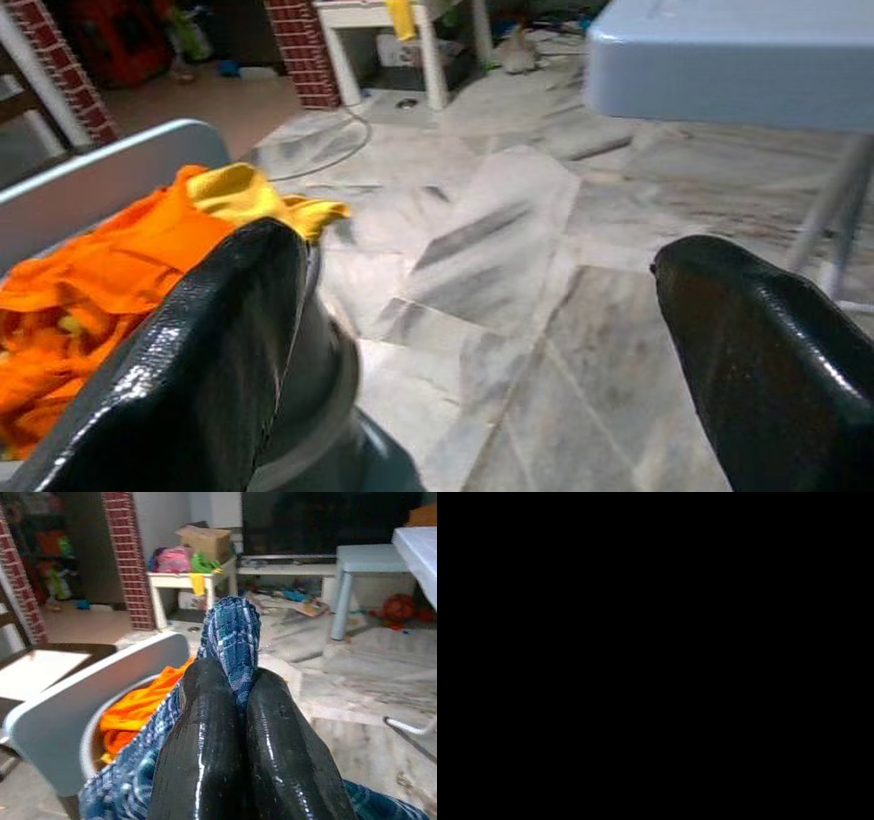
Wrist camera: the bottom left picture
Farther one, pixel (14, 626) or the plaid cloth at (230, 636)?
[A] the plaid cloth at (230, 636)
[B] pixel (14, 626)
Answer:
B
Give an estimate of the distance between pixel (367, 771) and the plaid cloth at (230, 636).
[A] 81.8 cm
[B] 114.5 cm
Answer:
B
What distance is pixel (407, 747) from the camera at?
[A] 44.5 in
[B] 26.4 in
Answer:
A
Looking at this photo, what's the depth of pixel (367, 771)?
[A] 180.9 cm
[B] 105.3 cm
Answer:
B
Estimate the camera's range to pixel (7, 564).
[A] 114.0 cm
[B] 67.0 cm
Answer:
A
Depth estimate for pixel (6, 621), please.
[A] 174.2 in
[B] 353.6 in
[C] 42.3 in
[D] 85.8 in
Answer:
C
